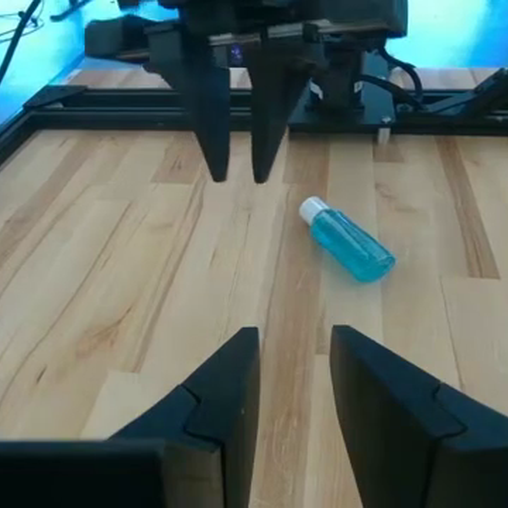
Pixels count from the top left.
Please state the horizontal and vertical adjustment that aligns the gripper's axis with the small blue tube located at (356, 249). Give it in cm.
6.3 centimetres to the right, 5.4 centimetres down
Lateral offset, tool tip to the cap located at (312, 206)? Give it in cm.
3.5 centimetres to the right
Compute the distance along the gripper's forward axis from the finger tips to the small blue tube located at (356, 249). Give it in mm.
224 millimetres
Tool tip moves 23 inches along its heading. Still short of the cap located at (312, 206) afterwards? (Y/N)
N
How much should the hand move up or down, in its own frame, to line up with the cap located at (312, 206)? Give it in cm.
3.4 centimetres down
